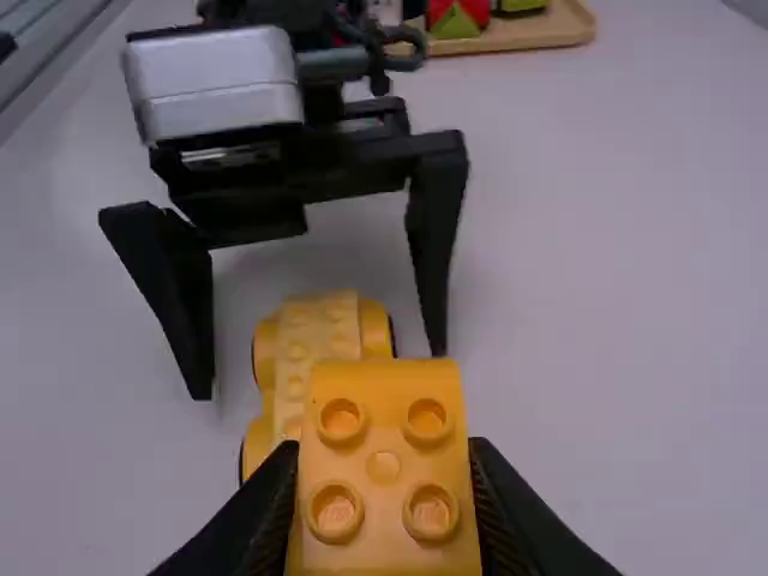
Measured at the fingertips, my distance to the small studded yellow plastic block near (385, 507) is 0.012 m.
